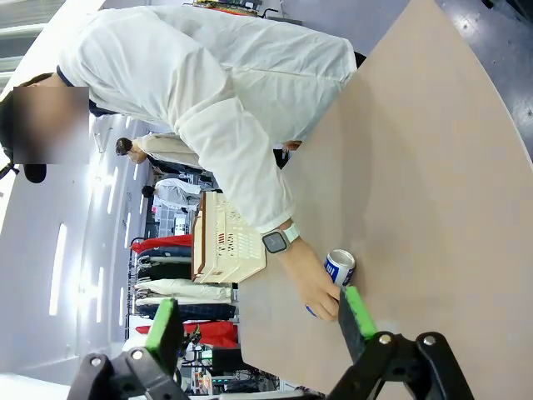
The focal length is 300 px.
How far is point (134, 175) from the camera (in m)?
5.544
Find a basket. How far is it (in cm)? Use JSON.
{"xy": [223, 242], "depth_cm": 92.1}
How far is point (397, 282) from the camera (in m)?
0.395
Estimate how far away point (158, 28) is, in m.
0.435
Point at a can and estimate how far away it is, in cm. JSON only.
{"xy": [339, 267], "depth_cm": 48.1}
